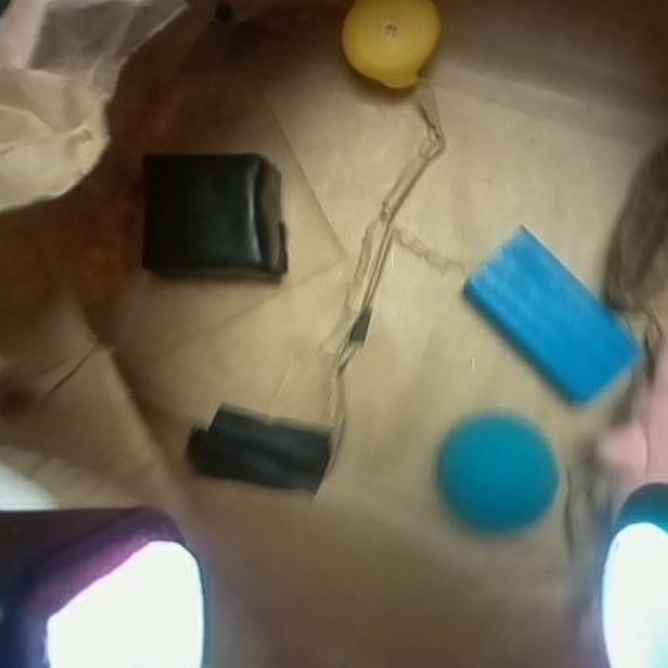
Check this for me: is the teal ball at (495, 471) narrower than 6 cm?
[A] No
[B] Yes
[B] Yes
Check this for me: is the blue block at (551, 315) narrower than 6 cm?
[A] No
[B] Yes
[B] Yes
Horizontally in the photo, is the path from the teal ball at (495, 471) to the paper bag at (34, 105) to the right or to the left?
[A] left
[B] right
[A] left
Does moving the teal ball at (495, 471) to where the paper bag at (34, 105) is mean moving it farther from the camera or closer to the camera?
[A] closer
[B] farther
[A] closer
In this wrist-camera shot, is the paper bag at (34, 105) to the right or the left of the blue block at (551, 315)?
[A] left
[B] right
[A] left
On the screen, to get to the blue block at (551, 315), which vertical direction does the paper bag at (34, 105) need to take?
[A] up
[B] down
[B] down
